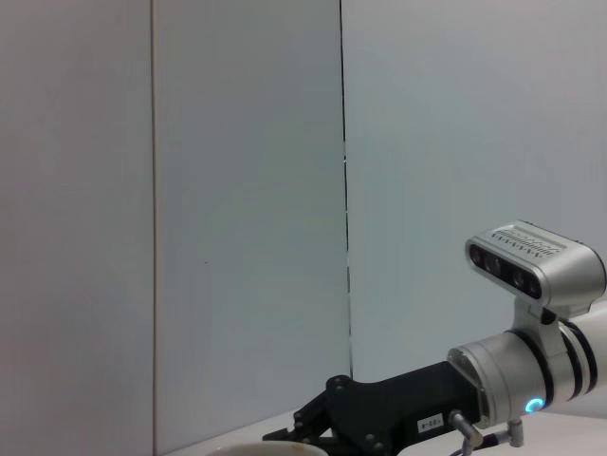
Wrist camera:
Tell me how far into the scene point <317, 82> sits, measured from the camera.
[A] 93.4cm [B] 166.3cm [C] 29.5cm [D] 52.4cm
A
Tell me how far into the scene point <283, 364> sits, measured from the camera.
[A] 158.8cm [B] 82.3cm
B
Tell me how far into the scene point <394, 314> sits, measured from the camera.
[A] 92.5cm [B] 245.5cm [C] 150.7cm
A
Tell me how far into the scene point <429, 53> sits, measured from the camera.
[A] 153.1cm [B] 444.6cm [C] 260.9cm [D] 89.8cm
D
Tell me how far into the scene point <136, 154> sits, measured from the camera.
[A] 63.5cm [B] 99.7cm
A
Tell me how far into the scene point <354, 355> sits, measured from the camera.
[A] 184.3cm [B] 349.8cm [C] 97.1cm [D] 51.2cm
C
